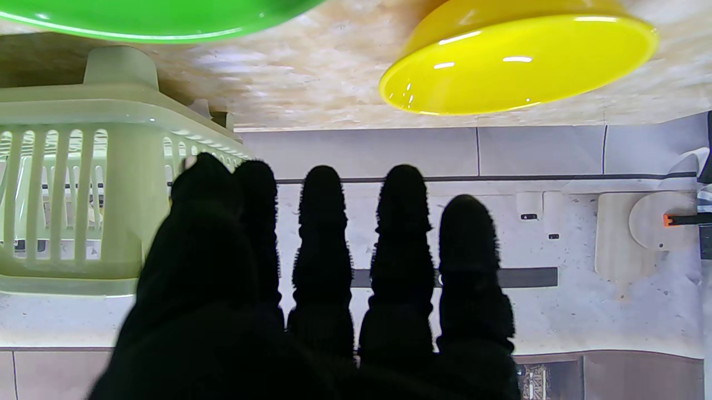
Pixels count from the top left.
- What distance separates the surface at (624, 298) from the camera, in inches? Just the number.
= 21.9
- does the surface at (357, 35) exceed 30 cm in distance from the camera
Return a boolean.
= False
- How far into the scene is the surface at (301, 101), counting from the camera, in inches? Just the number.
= 15.0
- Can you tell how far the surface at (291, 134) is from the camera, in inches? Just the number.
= 22.7
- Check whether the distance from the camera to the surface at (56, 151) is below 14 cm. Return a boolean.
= False
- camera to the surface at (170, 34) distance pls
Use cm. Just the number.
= 12.6
